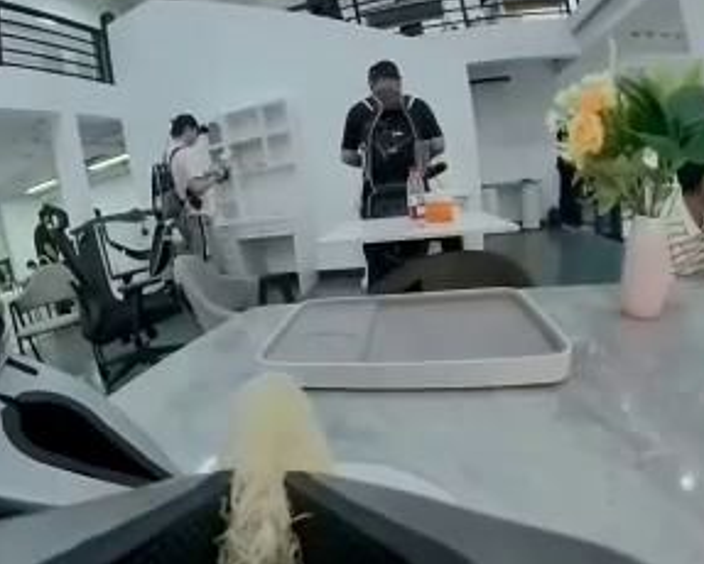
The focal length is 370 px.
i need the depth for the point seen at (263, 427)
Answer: 11.9 centimetres
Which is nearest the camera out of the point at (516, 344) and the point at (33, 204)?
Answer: The point at (516, 344)
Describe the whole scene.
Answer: A gripper with a fuzzy tan item between its jaws is at a marble-look table in a bright, white-walled room. People stand in the background near white shelves and a small white table, and there are several chairs on the left.
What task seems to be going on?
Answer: The gripper seems to be holding or handling a fuzzy, pale tan item at a table, perhaps to clean or tidy up.
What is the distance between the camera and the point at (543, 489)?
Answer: 21.4 centimetres
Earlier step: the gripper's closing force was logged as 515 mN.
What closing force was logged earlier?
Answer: The logged closing force was 515 mN.
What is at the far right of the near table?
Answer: It is a pale pink vase holding flowers and green leaves.
